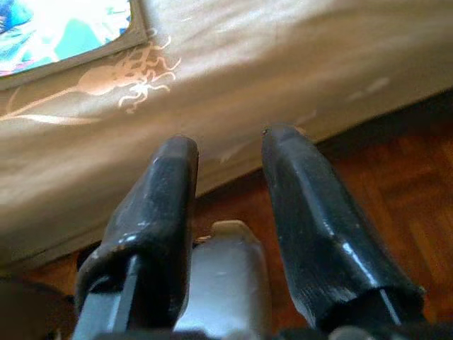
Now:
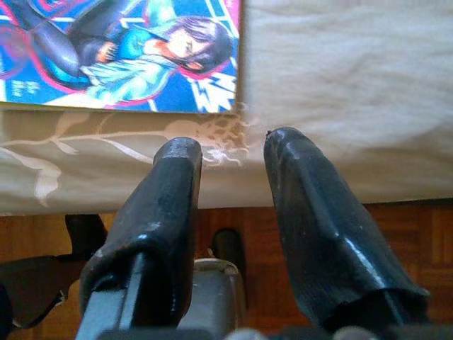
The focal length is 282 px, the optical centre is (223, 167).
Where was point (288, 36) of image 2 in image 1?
out of view
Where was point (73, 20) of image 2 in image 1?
out of view
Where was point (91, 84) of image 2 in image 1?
out of view
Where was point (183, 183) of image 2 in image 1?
on the gripper
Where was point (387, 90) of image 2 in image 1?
out of view
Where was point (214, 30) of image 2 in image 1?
out of view
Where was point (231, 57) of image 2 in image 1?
out of view
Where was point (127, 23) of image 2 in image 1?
out of view
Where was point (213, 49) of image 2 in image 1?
out of view
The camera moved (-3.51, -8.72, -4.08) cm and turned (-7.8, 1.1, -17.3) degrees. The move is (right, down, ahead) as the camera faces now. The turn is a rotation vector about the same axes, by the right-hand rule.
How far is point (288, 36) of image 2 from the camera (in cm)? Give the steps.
In image 1: out of view, so can't triangulate
Depth by eye ≈ 22.0 cm
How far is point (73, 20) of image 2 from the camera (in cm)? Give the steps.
In image 1: out of view, so can't triangulate
Depth by eye ≈ 22.8 cm
